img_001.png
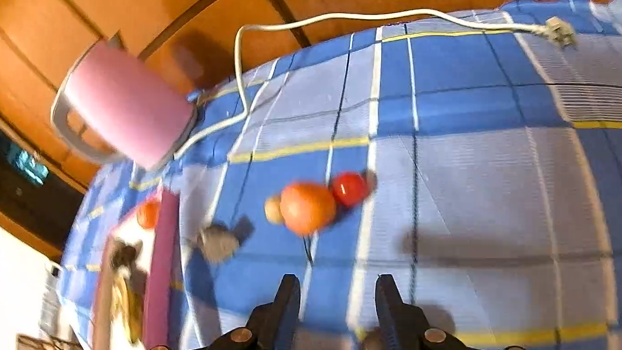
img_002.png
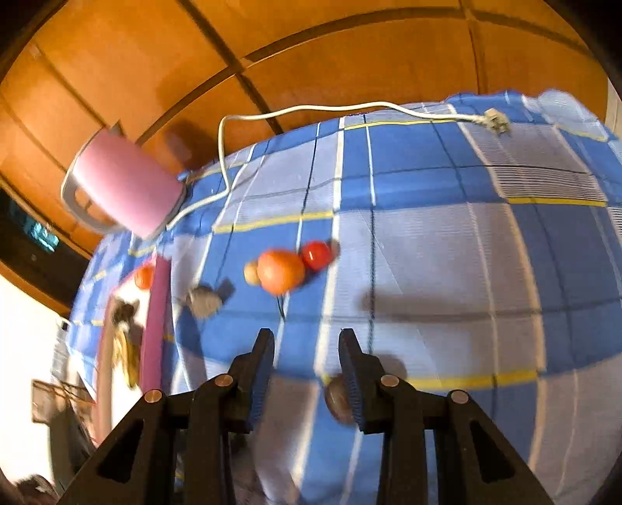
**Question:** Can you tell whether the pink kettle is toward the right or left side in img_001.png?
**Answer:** left

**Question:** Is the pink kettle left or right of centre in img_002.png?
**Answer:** left

